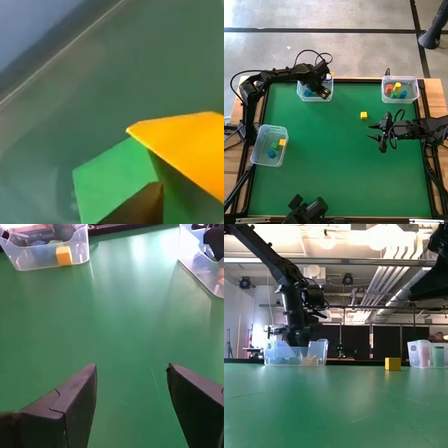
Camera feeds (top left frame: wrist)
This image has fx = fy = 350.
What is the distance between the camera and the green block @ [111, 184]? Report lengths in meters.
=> 0.122 m.
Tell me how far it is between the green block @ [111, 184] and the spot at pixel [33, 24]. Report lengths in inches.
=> 2.4 in.
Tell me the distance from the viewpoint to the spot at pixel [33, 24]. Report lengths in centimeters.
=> 12.9 cm.
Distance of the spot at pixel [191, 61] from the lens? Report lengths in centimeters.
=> 12.8 cm.
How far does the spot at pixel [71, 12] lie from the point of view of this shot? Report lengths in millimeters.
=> 130 mm.
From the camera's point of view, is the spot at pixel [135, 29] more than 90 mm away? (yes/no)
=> Yes.
